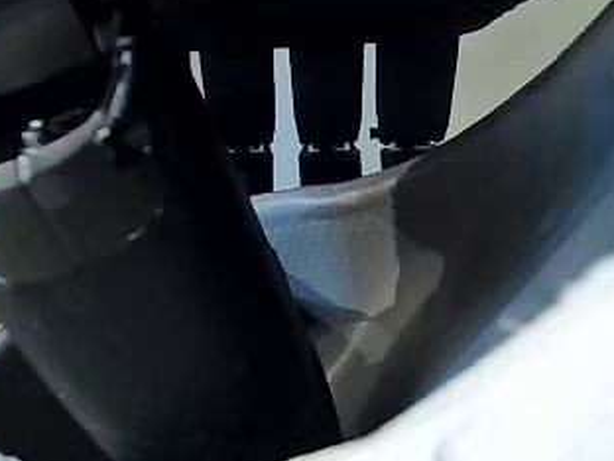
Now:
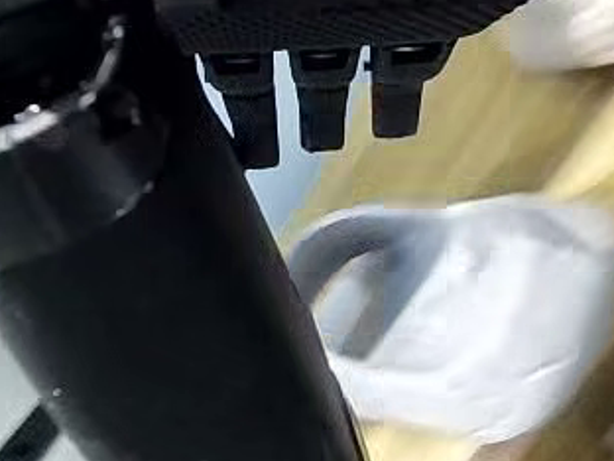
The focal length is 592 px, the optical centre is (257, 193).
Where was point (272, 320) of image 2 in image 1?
on the gripper
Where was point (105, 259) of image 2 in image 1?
on the gripper
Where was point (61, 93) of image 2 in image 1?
on the gripper
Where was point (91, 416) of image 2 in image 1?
on the gripper
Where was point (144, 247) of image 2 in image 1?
on the gripper
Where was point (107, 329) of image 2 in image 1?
on the gripper
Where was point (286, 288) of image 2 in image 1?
on the gripper
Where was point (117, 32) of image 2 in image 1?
on the gripper
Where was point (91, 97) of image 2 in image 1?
on the gripper
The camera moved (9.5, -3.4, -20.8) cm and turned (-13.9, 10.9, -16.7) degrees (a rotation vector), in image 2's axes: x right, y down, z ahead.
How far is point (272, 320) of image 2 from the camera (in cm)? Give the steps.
In image 1: it moves with the camera, so can't triangulate
Depth ≈ 7.6 cm
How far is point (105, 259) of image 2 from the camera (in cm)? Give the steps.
In image 1: it moves with the camera, so can't triangulate
Depth ≈ 6.2 cm
